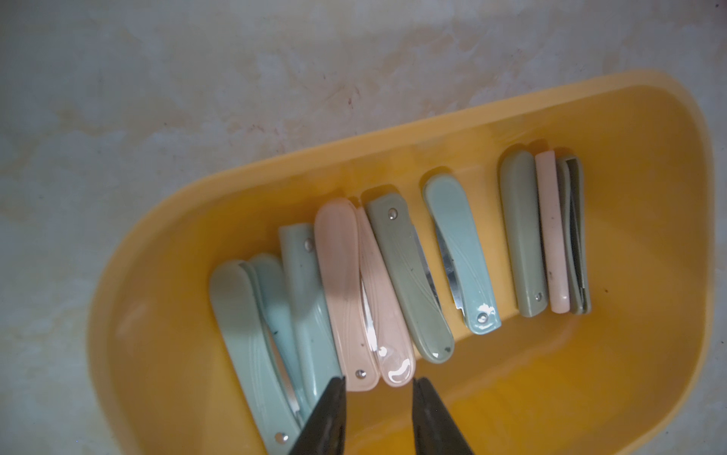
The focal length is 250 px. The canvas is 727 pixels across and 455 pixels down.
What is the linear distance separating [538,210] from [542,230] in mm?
12

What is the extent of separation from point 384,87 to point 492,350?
166mm

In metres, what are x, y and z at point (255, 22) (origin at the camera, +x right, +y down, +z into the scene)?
(-0.052, -0.090, 0.116)

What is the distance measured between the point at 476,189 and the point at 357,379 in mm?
118

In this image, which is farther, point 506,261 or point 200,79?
point 506,261

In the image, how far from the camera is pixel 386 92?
0.134 metres

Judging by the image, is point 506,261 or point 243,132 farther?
point 506,261

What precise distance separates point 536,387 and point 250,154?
0.212m

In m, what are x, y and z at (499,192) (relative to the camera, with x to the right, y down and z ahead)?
(0.080, -0.024, 0.154)

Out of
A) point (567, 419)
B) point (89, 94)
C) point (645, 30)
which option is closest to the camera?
point (89, 94)

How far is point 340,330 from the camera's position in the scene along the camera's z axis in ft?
0.408

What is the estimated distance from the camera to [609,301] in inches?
5.94

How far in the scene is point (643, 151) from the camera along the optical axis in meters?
0.110

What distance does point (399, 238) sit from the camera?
0.132m

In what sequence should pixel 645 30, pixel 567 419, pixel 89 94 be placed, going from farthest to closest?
pixel 645 30 > pixel 567 419 > pixel 89 94

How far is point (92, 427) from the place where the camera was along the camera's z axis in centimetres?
12.2

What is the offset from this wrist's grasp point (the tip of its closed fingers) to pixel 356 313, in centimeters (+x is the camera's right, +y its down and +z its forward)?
(-0.6, -1.4, 3.0)

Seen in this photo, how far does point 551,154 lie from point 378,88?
0.102 meters

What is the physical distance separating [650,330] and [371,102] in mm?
187

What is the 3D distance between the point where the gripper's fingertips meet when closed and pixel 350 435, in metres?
0.082

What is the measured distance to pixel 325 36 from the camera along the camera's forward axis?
0.124 metres

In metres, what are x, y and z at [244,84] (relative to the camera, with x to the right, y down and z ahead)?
(-0.057, -0.065, 0.118)

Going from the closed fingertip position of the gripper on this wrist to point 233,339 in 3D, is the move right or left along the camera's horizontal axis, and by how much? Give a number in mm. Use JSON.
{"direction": "left", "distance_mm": 60}

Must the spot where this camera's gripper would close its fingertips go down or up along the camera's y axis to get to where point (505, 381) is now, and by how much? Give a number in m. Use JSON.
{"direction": "down", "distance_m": 0.042}

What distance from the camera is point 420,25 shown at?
13.4 centimetres

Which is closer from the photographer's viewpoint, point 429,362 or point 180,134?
point 180,134

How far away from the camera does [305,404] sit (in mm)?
126
